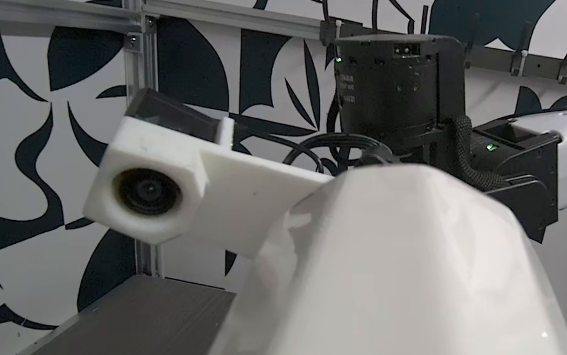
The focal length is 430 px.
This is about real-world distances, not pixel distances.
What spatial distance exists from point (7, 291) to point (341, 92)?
0.642m

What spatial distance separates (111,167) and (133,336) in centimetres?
62.3

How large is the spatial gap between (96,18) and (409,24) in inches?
18.39

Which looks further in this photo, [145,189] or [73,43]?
[73,43]

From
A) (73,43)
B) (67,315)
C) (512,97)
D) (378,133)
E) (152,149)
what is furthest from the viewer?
(67,315)

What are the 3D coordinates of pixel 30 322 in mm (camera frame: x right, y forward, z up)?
(-352, 739, -204)

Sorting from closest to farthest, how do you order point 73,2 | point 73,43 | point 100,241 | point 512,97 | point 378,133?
point 378,133 < point 512,97 < point 73,2 < point 73,43 < point 100,241

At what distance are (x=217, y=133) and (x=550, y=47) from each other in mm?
635

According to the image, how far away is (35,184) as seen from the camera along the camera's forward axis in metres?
0.727

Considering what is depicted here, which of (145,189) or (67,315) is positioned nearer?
(145,189)

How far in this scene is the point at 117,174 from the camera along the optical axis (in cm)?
16.0

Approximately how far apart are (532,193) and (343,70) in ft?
0.437

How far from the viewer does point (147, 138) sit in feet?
0.533

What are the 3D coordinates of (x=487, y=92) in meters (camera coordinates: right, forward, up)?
(0.337, 0.655, 0.135)

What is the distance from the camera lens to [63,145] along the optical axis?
76.4cm

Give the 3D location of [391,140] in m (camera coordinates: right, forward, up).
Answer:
(0.056, 0.214, 0.018)

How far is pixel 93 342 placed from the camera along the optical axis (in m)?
0.702

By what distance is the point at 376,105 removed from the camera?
21.3cm

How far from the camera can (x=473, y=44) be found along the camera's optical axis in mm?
643

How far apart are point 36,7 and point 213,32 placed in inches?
9.60

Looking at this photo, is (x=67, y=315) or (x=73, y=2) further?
(x=67, y=315)

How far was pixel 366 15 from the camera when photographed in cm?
70.3

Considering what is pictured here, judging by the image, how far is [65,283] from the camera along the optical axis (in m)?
0.794
